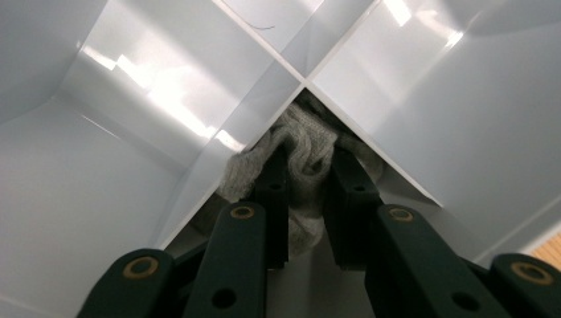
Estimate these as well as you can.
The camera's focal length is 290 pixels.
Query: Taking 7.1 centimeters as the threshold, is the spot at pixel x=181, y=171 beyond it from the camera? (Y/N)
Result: Y
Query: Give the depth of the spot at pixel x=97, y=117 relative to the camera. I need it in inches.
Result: 4.7 inches
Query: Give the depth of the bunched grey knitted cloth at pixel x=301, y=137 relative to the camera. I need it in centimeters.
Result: 9.2 centimeters
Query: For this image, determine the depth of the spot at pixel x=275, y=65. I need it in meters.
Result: 0.109 meters
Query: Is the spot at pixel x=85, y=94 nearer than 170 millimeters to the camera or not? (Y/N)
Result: Y
